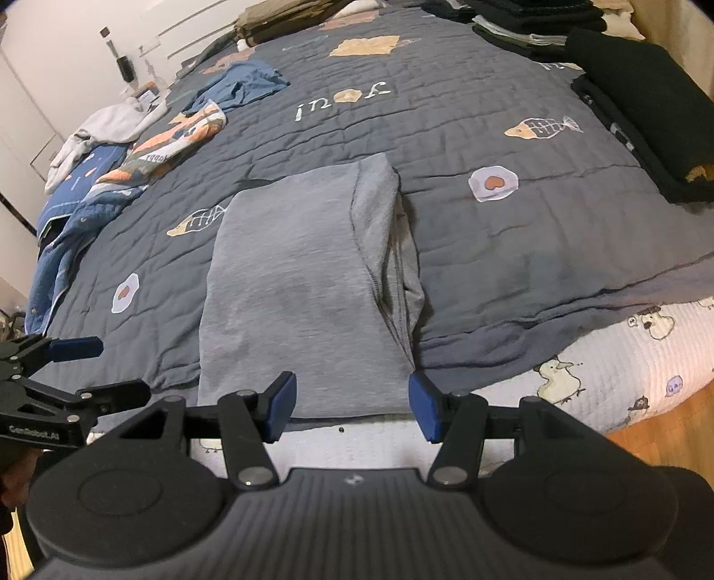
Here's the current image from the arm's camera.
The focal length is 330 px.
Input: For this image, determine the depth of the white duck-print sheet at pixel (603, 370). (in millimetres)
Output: 246 mm.
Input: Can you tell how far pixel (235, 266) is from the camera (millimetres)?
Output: 331 mm.
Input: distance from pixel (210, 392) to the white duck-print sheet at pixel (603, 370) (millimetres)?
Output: 394 mm.
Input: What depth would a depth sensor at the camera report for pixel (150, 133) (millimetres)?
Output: 875 mm.
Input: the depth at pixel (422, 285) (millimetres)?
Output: 330 mm.
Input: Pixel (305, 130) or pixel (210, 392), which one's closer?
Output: Pixel (210, 392).
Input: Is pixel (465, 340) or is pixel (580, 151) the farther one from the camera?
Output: Pixel (580, 151).
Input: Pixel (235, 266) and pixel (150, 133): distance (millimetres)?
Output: 954 mm.
